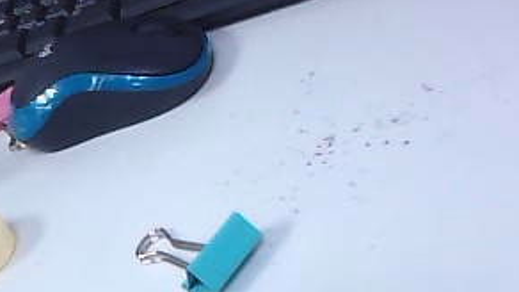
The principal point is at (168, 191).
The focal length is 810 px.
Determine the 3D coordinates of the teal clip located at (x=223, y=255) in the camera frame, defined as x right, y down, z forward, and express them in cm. (1.7, 1.9, 24.5)
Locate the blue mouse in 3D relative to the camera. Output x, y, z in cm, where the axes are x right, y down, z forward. (-2.5, -4.8, 34.0)
